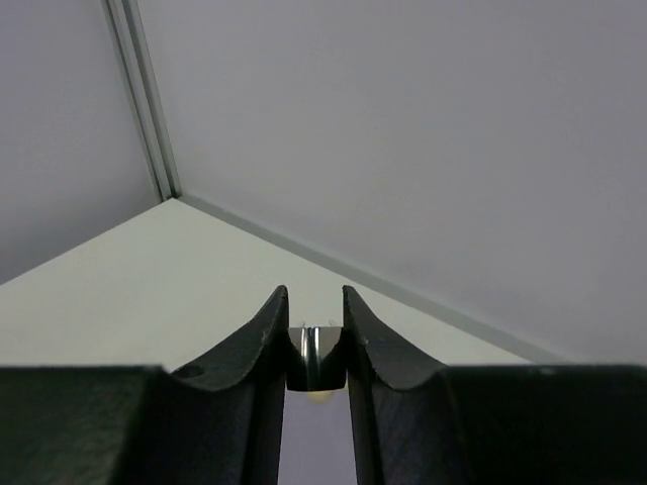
Figure out the depth difference between the spot at [124, 71] and the closer spot at [366, 407]
Answer in a sentence.
The spot at [124, 71] is farther from the camera than the spot at [366, 407] by 428 millimetres.
Figure out the depth difference between the spot at [24, 154] and the closer spot at [509, 245]
Answer in a sentence.
The spot at [24, 154] is farther from the camera than the spot at [509, 245] by 104 millimetres.
Figure out the depth difference between the spot at [327, 165] and the closer spot at [327, 17]
Answer in a sentence.
The spot at [327, 165] is farther from the camera than the spot at [327, 17] by 85 millimetres.
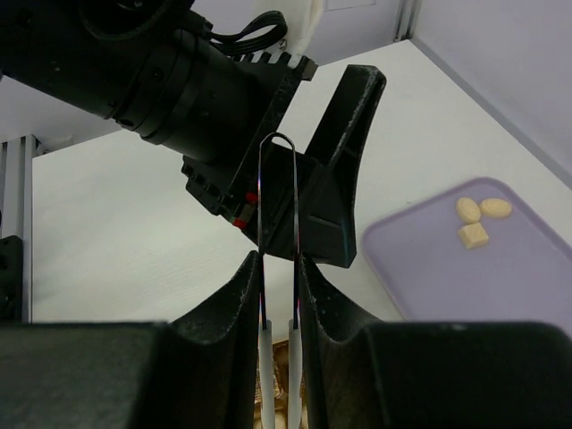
Figure out the depth difference between the spot at [421, 127] and the closer spot at [20, 245]
Answer in a sentence.
The spot at [421, 127] is farther from the camera than the spot at [20, 245] by 77 millimetres.
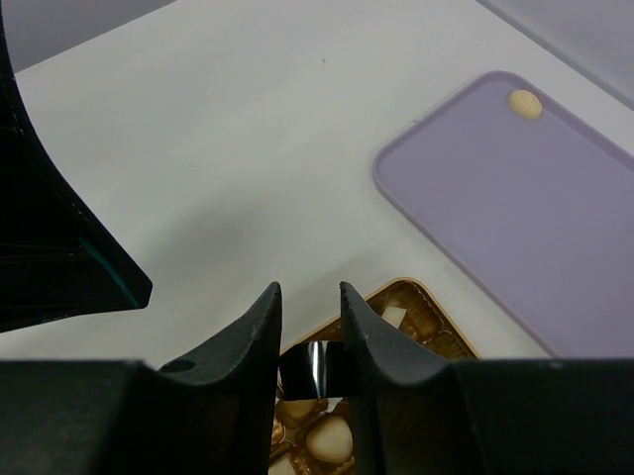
Figure out the depth difference between the spot at [52, 26] and the closer spot at [610, 287]
Answer in a sentence.
The spot at [52, 26] is farther from the camera than the spot at [610, 287] by 123 millimetres.
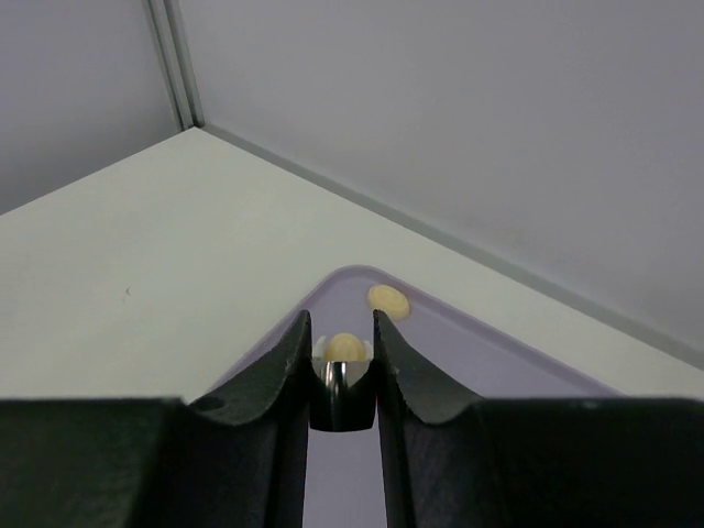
Figure out the depth difference between the spot at [492, 86] and the closer spot at [397, 343]
Answer in a sentence.
The spot at [492, 86] is farther from the camera than the spot at [397, 343] by 235 millimetres.
